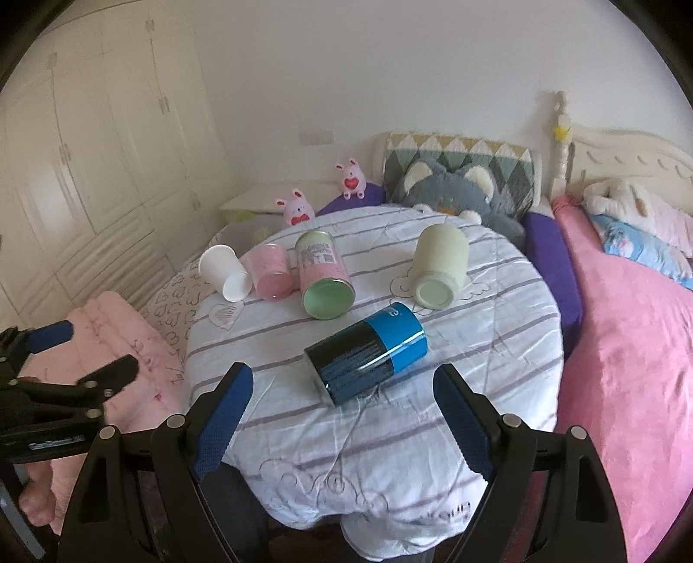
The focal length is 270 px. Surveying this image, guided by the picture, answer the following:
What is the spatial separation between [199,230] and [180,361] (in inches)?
58.53

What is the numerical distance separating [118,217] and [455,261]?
6.323 feet

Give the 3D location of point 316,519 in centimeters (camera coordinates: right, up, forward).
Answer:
(-3.5, -32.8, 29.2)

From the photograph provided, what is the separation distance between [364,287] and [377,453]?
234 millimetres

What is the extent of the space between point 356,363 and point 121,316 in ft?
3.655

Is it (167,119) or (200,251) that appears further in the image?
(200,251)

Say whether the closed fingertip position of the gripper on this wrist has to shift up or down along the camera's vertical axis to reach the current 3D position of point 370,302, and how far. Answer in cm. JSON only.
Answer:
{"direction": "up", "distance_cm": 2.9}

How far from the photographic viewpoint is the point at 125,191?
4.061 ft

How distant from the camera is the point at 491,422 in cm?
7.0

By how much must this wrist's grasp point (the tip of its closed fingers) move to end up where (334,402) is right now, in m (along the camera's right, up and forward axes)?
(-0.007, -0.057, 0.096)

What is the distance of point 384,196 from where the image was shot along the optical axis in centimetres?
111.4

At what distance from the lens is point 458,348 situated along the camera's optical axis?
0.277 meters

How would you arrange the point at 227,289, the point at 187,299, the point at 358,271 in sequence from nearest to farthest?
the point at 227,289, the point at 358,271, the point at 187,299

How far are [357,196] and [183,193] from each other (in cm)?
142.7

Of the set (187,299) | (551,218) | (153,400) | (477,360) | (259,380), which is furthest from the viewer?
(187,299)

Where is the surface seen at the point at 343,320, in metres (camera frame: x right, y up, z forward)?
(0.004, -0.029, 0.342)

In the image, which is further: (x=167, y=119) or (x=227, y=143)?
(x=227, y=143)

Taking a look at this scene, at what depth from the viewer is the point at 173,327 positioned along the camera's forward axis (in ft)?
3.456

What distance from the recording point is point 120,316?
838 millimetres

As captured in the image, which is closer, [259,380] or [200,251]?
[259,380]

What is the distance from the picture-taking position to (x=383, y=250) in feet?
1.485

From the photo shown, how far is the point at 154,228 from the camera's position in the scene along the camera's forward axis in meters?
1.523

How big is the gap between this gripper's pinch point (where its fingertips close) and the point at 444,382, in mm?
50

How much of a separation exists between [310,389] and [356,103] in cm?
139.2

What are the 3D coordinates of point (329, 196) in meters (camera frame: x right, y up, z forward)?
(-0.060, 0.553, 1.398)

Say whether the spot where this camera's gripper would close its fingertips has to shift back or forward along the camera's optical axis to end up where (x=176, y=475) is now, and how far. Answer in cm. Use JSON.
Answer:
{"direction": "back", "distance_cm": 8.0}

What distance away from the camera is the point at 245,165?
1777mm
